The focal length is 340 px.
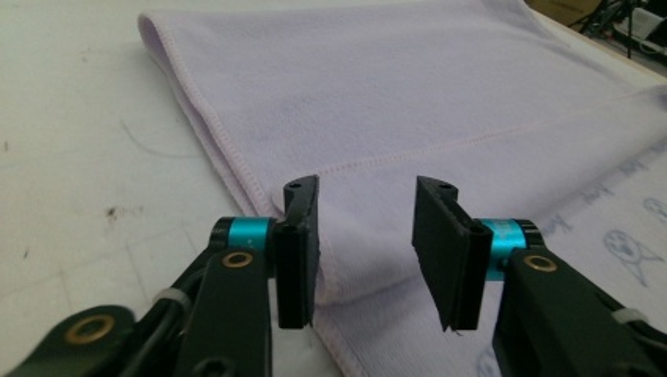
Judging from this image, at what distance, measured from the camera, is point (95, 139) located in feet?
0.497

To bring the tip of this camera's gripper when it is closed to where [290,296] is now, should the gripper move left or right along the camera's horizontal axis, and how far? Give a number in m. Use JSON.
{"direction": "left", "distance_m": 0.019}

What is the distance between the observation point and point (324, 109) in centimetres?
19.6

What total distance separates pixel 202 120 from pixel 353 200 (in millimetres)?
86

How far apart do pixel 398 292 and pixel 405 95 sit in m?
0.150

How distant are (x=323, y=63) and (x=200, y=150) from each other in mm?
109

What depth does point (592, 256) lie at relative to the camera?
166 mm

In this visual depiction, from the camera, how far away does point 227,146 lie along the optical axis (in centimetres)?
15.7

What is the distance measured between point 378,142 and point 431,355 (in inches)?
4.34

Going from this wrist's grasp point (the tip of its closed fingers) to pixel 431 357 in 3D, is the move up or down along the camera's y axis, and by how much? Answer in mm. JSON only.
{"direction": "down", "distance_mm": 51}

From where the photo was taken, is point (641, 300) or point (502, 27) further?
point (502, 27)

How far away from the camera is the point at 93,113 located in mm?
162

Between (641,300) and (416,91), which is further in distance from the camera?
(416,91)

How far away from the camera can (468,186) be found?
0.179m

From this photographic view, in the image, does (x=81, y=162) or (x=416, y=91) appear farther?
(x=416, y=91)

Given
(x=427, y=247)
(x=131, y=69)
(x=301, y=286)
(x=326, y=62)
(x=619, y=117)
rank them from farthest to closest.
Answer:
1. (x=619, y=117)
2. (x=326, y=62)
3. (x=131, y=69)
4. (x=427, y=247)
5. (x=301, y=286)

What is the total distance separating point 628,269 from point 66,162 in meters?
0.261

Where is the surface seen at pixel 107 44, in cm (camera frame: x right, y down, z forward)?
(-13.4, -8.5, 20.1)

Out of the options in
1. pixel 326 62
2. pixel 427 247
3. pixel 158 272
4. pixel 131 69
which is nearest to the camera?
pixel 427 247

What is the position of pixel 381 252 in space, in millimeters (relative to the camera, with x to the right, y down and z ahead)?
(17, 22, 119)

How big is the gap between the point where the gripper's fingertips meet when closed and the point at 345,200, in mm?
39

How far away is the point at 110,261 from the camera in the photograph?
118mm

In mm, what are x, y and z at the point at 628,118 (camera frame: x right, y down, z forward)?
(235, -56, 270)

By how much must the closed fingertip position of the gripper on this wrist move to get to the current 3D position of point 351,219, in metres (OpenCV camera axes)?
(-0.002, 0.005, 0.025)

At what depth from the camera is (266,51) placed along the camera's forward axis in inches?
8.68

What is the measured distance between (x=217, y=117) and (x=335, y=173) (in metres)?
0.064

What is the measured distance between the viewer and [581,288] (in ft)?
0.203
